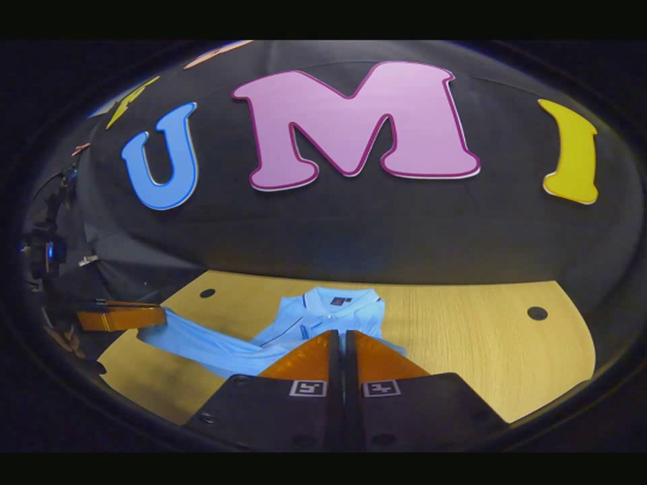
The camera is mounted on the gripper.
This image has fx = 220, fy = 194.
What's the range from the camera to the shirt at pixel 326,314?
A. 0.207 meters
B. 0.096 meters
C. 0.446 meters
D. 0.044 meters
=> C. 0.446 meters
What's the range from the camera to point 432,287?
A. 0.481 meters
B. 0.077 meters
C. 0.141 meters
D. 0.261 meters
=> A. 0.481 meters
What's the range from the camera to the bench at pixel 480,350?
A. 0.267 meters
B. 0.570 meters
C. 0.125 meters
D. 0.059 meters
=> A. 0.267 meters
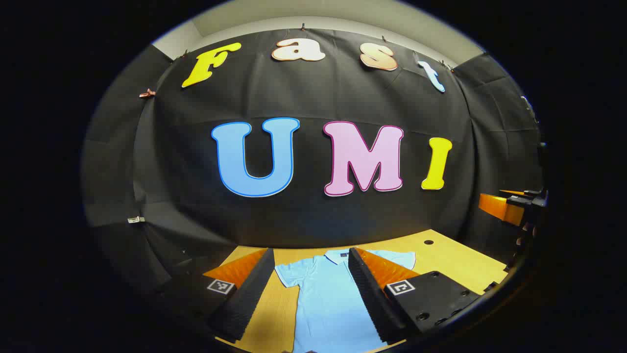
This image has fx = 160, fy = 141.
What's the range from the camera to the black cloth wall at pixel 313,98?
A. 0.534 meters
B. 1.111 meters
C. 0.256 meters
=> A. 0.534 meters
What's the range from the camera to point 229,276?
A. 0.079 meters
B. 0.164 meters
=> A. 0.079 meters
What's the range from the camera to point 379,223?
A. 2.658 meters
B. 1.312 meters
C. 0.648 meters
=> C. 0.648 meters
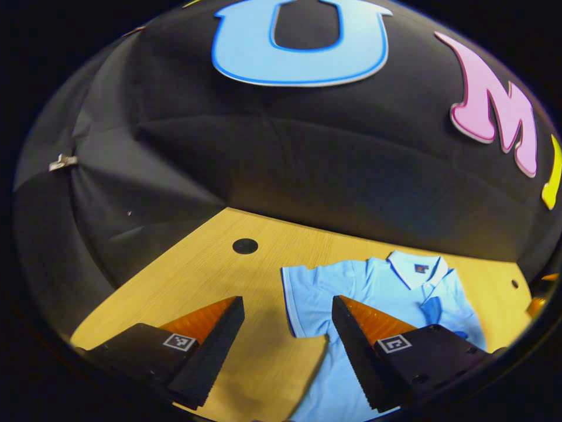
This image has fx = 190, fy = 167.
What's the range from the camera to the spread sleeve at pixel 306,293?
A. 0.569 meters
B. 0.259 meters
=> B. 0.259 meters
What's the range from the camera to the bench at pixel 198,275?
A. 0.271 meters
B. 0.527 meters
=> A. 0.271 meters
What's the range from the camera to point 387,232?
A. 0.235 meters
B. 0.099 meters
C. 0.152 meters
D. 0.362 meters
=> D. 0.362 meters
